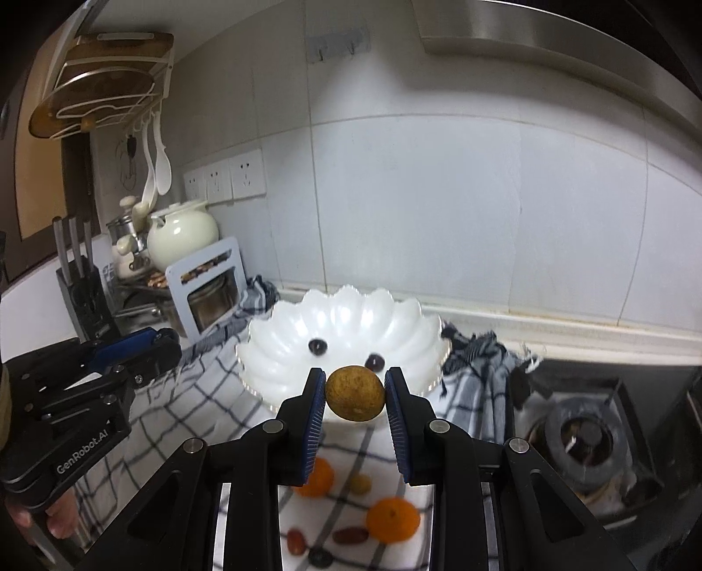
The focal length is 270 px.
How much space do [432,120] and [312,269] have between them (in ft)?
1.133

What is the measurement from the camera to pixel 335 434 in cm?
29.2

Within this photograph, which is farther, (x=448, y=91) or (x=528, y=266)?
(x=528, y=266)

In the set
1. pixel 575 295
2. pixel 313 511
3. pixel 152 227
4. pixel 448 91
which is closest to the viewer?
pixel 313 511

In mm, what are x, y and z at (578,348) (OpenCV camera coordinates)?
(412, 86, 365)

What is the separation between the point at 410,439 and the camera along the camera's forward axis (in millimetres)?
73

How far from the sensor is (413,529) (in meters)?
0.163

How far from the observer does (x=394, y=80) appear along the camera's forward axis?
0.304 metres

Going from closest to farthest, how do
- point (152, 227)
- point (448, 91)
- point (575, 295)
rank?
point (448, 91) < point (575, 295) < point (152, 227)

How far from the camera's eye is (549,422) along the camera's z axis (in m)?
0.211

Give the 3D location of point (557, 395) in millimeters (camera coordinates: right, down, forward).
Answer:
(242, 112, 242)

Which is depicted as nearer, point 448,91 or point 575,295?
point 448,91

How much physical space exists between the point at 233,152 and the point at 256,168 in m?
0.076

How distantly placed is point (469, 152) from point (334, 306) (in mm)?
334

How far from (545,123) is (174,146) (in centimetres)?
77.4

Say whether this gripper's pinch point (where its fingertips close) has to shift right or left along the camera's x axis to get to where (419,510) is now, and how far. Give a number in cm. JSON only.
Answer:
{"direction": "right", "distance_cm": 6.1}

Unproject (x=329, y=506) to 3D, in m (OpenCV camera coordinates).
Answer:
(-0.025, 0.201, 0.210)

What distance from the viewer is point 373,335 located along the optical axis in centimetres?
44.3

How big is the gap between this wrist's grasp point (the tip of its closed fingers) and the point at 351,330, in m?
0.324

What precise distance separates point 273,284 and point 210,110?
42.9cm

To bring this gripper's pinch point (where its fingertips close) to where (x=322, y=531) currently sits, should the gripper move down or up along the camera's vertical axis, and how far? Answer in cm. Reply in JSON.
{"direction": "down", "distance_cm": 17.8}

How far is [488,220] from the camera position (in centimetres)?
36.2

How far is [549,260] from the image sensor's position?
0.349 meters

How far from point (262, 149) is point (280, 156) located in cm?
4.6

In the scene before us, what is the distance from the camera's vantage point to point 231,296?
0.545 m

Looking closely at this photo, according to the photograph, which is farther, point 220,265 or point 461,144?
point 220,265

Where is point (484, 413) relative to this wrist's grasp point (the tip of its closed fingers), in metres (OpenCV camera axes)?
(0.145, 0.089, 0.132)
